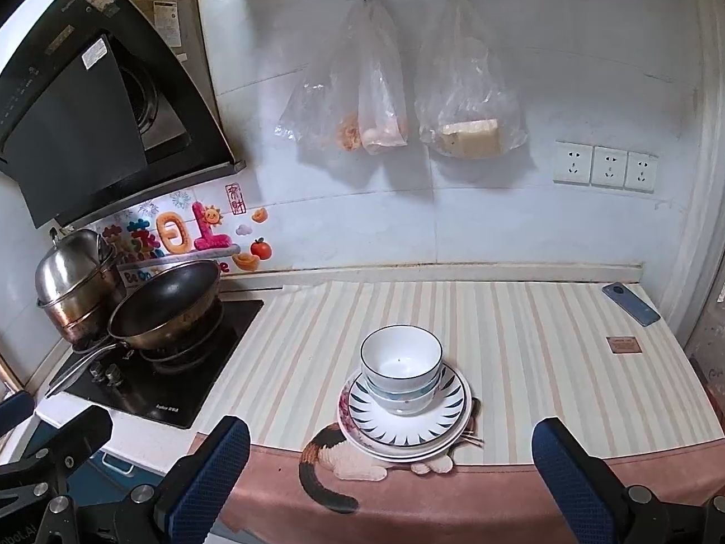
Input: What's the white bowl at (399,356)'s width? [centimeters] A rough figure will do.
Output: 11 cm.
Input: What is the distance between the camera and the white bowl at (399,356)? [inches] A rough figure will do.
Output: 21 in.
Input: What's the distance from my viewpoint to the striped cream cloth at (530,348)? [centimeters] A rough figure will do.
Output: 62 cm.
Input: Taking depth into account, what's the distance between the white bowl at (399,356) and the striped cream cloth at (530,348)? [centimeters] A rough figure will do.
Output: 28 cm.
